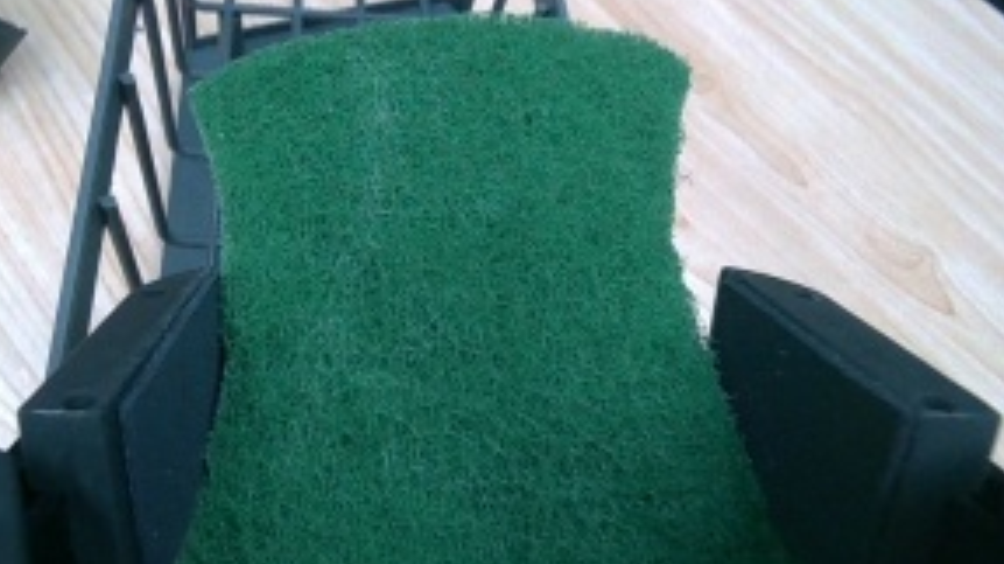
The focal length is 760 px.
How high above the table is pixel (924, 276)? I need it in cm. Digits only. 0.0
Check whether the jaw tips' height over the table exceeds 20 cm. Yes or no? No.
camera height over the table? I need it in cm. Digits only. 20.8
